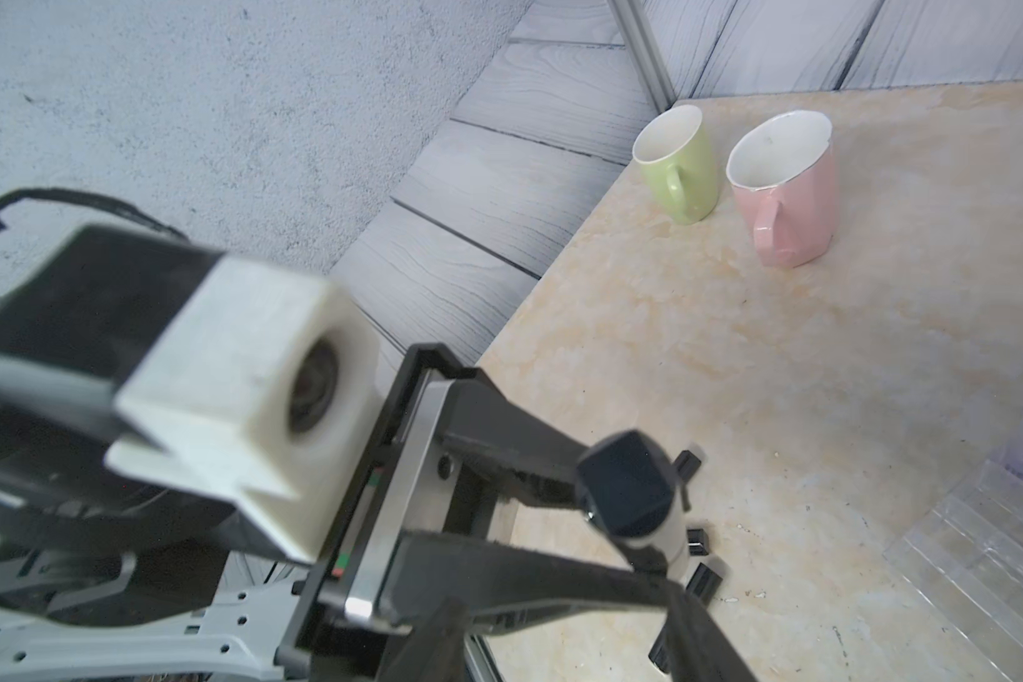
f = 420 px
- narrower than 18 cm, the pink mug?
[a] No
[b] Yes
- b
